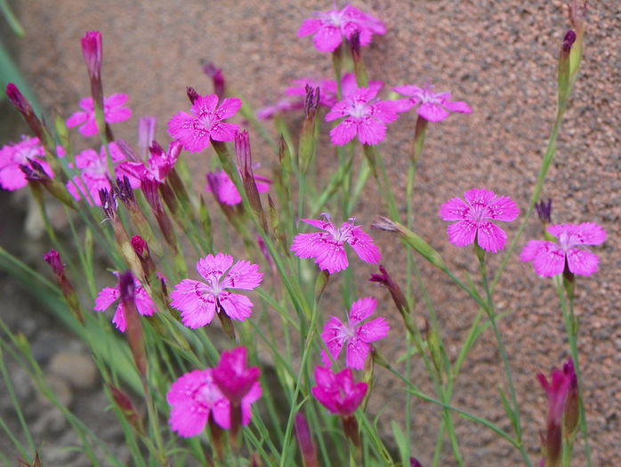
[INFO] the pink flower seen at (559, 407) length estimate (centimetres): 2.3
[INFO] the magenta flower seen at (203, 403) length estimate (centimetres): 1.9
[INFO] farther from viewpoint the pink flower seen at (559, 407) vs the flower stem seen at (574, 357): flower stem
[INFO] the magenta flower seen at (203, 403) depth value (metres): 0.245
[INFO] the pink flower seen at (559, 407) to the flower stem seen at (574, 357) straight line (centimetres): 5.4
